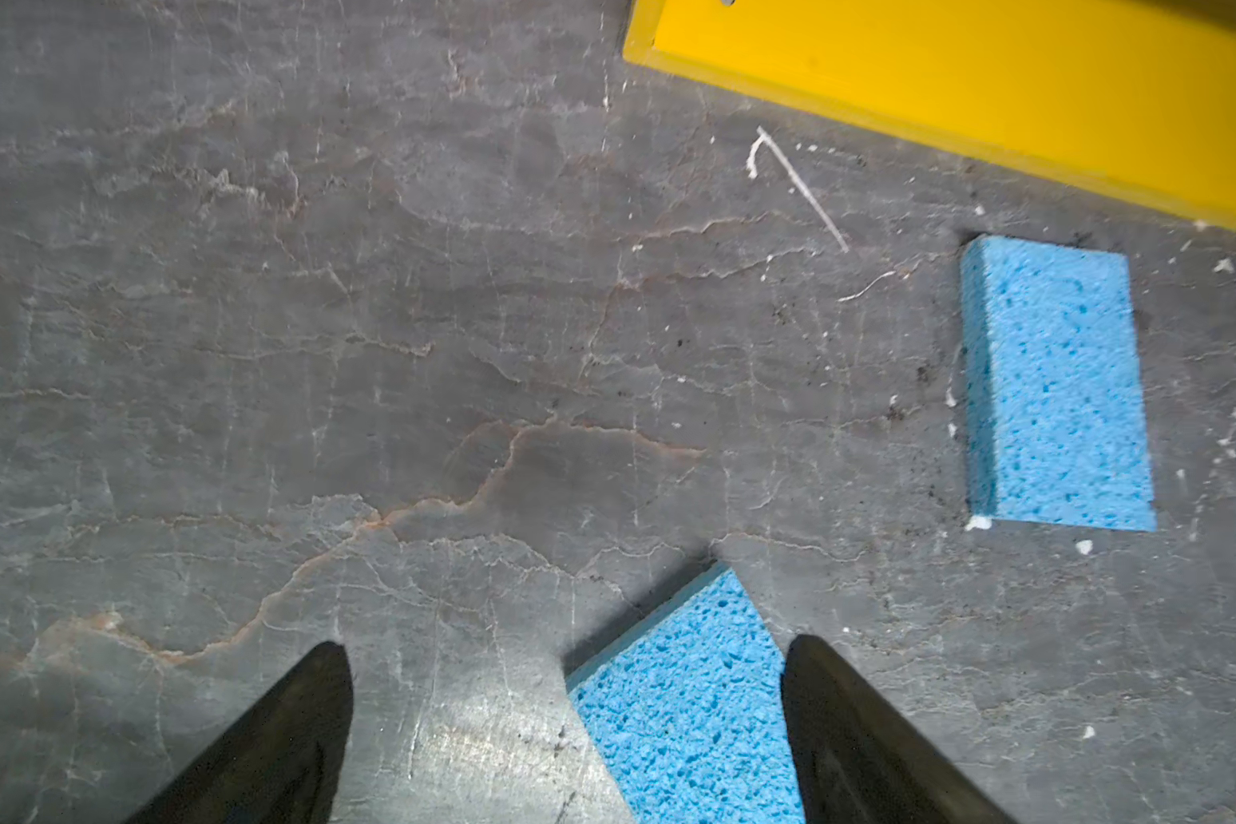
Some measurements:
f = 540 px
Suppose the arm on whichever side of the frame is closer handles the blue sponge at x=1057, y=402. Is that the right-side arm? Yes
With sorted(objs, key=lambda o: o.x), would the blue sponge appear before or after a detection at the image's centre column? After
